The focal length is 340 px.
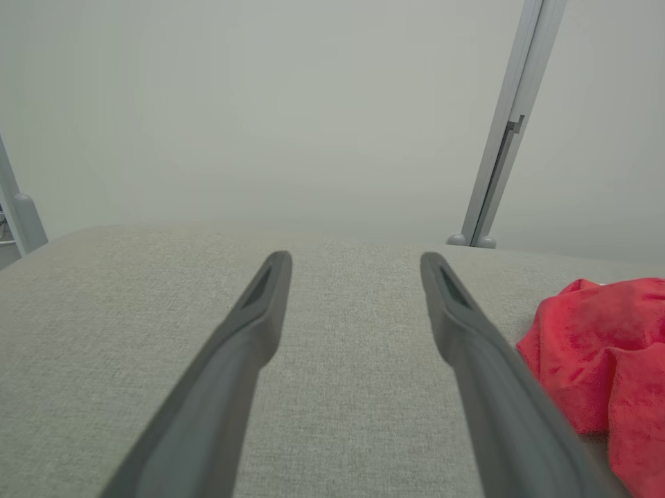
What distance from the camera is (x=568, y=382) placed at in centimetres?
20.2

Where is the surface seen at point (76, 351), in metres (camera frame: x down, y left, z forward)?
(0.075, 0.186, 0.261)

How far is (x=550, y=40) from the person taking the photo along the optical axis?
0.519m

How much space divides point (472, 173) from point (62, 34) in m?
0.792

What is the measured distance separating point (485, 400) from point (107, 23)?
0.790 m

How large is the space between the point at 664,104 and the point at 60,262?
3.138 feet

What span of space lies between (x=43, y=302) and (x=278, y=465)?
0.260 m

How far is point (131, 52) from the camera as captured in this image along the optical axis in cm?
60.8

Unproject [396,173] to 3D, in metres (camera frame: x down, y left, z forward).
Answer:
(-0.152, -0.129, 0.667)

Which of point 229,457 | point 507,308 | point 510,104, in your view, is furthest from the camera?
point 510,104

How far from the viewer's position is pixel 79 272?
13.88 inches

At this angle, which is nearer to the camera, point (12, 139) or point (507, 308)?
point (507, 308)

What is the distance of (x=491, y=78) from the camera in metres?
0.560

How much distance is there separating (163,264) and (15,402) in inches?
6.50

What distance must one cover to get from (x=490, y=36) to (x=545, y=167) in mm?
275

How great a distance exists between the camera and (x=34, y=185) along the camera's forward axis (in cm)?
77.3

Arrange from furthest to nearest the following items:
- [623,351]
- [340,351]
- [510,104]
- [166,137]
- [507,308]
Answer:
[166,137], [510,104], [507,308], [340,351], [623,351]

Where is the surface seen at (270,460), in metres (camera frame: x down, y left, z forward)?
(0.120, 0.035, 0.196)

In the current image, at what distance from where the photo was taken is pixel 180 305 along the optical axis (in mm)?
306

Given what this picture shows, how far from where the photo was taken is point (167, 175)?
2.376ft

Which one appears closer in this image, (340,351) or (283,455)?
(283,455)

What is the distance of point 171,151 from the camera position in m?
0.696

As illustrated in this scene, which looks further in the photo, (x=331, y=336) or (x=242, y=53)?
(x=242, y=53)
